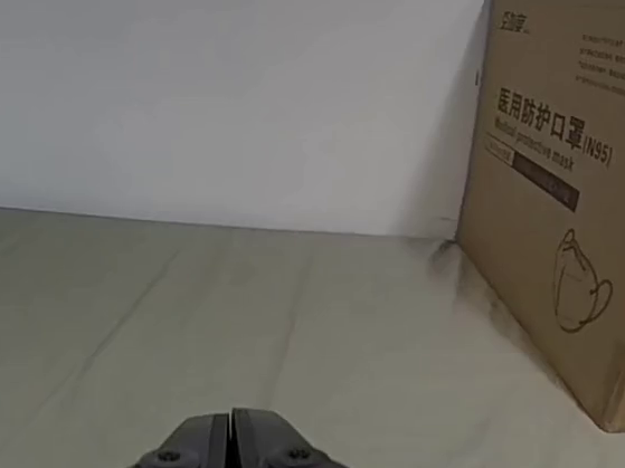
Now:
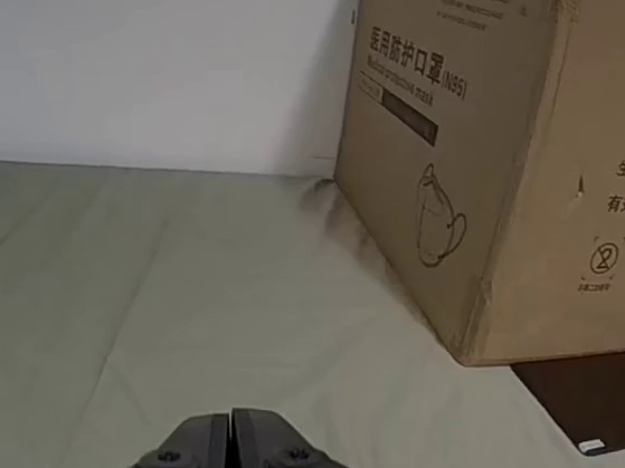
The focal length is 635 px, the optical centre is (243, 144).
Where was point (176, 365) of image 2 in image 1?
[330, 436]
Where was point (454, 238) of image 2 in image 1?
[597, 304]
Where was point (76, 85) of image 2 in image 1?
[200, 144]
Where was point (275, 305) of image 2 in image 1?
[420, 372]
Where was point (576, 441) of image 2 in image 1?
out of view
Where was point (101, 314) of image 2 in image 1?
[248, 382]
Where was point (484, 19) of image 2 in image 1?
out of view
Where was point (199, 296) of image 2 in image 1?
[344, 363]
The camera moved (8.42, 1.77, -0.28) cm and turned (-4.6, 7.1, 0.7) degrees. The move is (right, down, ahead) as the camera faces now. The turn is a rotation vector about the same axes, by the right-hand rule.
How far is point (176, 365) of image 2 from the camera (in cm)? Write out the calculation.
Same point in image 1: (330, 436)
Lens distortion: too large to triangulate
Depth ≈ 61.9 cm
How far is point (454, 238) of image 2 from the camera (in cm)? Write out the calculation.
Same point in image 1: (597, 304)
Lens distortion: too large to triangulate
Depth ≈ 72.7 cm
